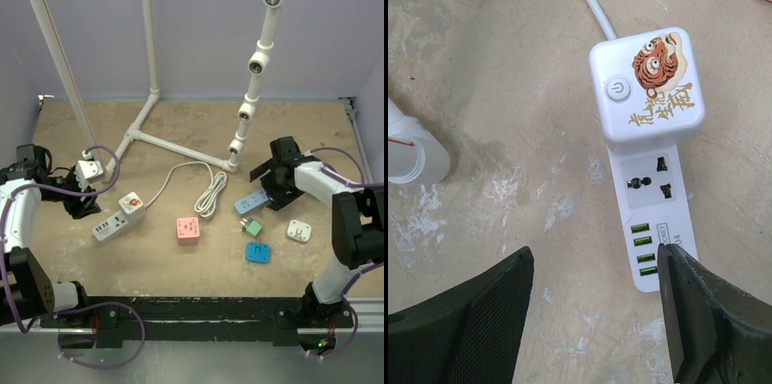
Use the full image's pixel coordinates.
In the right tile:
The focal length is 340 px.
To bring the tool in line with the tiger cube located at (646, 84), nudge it right.
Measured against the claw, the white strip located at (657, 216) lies right.
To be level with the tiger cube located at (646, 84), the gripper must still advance 8.3 cm.
